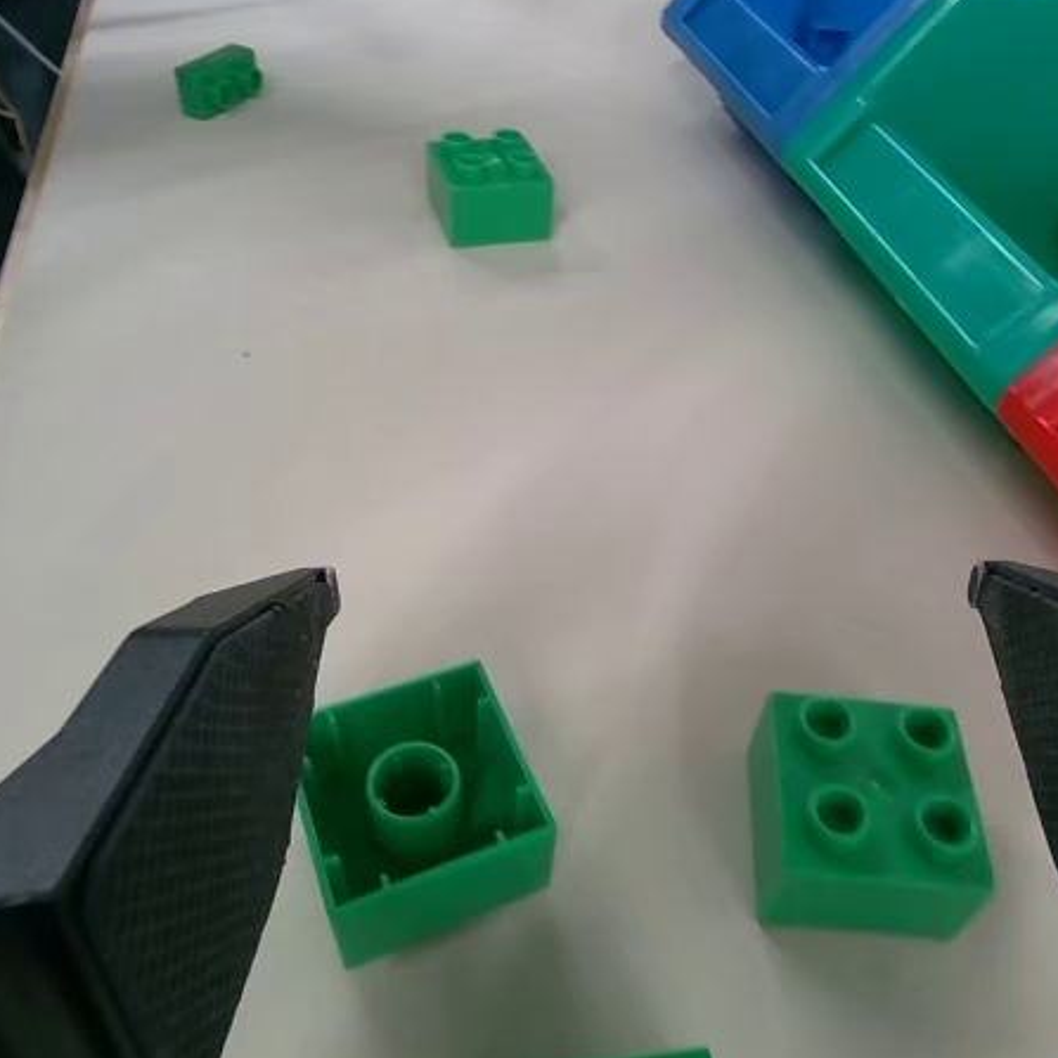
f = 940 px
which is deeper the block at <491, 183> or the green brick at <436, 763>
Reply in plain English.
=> Seen from the camera, of the block at <491, 183> and the green brick at <436, 763> the further one is the block.
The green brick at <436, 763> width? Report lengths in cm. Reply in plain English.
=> The estimated width of the green brick at <436, 763> is 3.0 cm.
